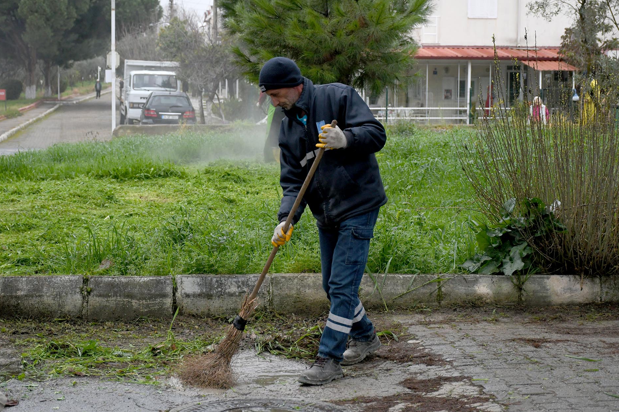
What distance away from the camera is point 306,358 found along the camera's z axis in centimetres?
444

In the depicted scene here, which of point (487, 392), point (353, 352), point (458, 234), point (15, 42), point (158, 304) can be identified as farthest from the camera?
point (15, 42)

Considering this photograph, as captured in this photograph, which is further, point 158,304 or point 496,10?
point 496,10

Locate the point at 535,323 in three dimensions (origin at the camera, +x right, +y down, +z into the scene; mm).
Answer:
(1543, 806, 4856)

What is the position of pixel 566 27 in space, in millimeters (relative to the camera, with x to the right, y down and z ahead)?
(10940, -7609, 30329)

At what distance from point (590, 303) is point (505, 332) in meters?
1.05

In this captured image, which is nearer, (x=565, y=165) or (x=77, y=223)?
(x=565, y=165)

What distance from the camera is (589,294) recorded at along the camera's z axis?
5.29 m

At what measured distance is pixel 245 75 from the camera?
8.79 metres

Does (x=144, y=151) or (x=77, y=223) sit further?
(x=144, y=151)

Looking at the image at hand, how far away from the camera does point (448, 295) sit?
5287 mm

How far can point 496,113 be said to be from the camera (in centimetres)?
582

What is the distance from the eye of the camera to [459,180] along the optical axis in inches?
347

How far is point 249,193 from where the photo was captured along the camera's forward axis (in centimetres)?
906

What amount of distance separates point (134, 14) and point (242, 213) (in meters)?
49.4

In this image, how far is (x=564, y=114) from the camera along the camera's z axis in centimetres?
537

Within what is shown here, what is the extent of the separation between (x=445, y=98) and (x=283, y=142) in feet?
94.8

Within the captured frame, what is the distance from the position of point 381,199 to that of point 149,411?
1.70 m

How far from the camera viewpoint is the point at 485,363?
4020 millimetres

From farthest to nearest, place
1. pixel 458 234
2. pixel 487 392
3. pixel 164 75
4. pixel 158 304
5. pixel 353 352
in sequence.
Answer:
1. pixel 164 75
2. pixel 458 234
3. pixel 158 304
4. pixel 353 352
5. pixel 487 392

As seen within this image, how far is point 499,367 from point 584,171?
2.05 metres

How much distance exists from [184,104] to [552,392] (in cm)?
2210

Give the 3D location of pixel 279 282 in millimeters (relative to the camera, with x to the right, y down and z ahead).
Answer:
(-220, 562, 5176)
